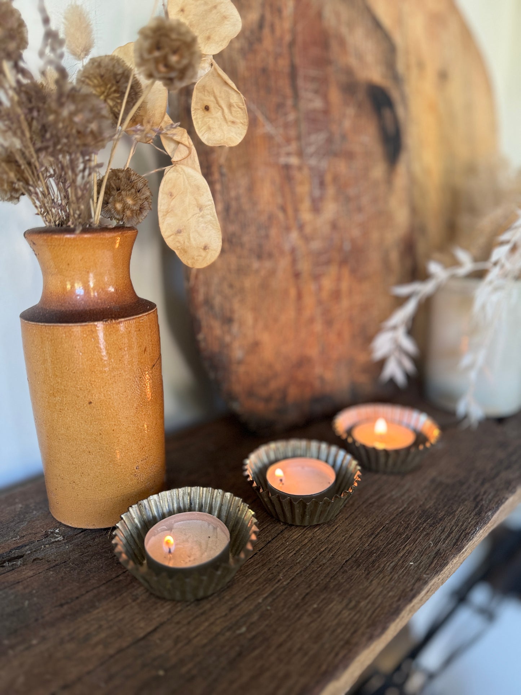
Q: Does the fluted metal tart tin at pixel x=176, y=505 fit in 5 inches of space side to side?
A: yep
Q: Does the brown glazed stoneware vase fit in 1 inch of space side to side?
A: nope
Q: Does the dried honesty seed pod at pixel x=189, y=217 fit in 3 inches of space side to side?
A: yep
